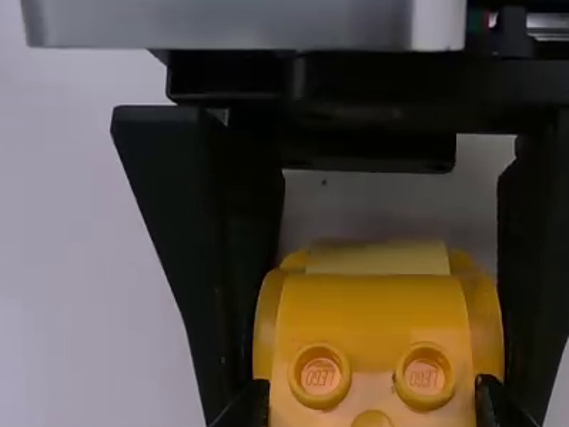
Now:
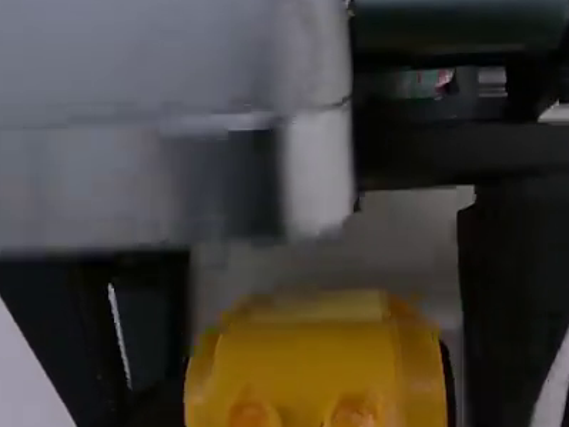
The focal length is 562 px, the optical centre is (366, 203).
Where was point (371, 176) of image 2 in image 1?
moved
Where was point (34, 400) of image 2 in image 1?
[141, 326]
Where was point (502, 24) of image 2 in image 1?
moved
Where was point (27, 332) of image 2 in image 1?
[164, 252]
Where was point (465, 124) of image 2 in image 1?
moved
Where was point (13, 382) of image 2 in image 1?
[122, 308]
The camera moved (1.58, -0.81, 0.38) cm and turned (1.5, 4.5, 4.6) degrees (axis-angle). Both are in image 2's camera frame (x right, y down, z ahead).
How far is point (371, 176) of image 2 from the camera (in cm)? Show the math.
In image 1: it moved, so can't triangulate
Depth by eye ≈ 9.7 cm
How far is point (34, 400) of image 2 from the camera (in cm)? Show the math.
In image 1: (141, 326)
Lens distortion: small
With the camera's turn undone = (141, 326) rotated by (-1.5, -4.5, -4.6) degrees = (98, 366)
Disparity in x = 98 − 34 = 64 px
Pixels from centre = 98 − 366 = -268 px
Depth = (focal length × move right − pixels from centre × move ahead) / disparity = (562 × 1.58 − (-268) × 0.38) / 64 = (887.96 − (-101.84)) / 64 = 989.8 / 64 = 15.5 cm
